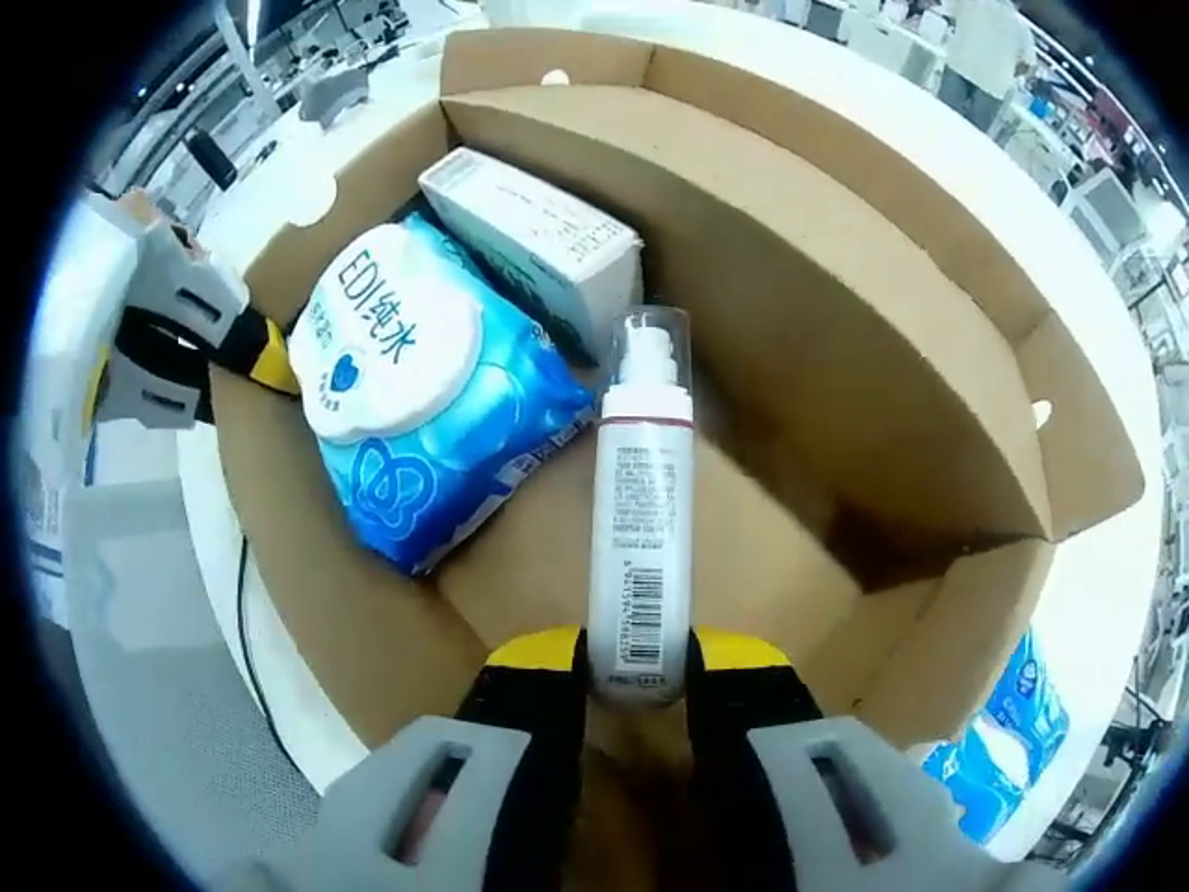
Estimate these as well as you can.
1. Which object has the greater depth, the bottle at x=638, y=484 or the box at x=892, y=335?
The bottle is more distant.
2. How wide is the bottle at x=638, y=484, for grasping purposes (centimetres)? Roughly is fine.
Just about 3 centimetres.
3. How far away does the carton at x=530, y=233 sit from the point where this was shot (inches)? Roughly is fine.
4 inches or so.
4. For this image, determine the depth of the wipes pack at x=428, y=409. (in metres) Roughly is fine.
The wipes pack at x=428, y=409 sits about 0.10 metres away.
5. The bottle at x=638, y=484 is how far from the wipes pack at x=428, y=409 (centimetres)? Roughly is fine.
The distance is about 6 centimetres.
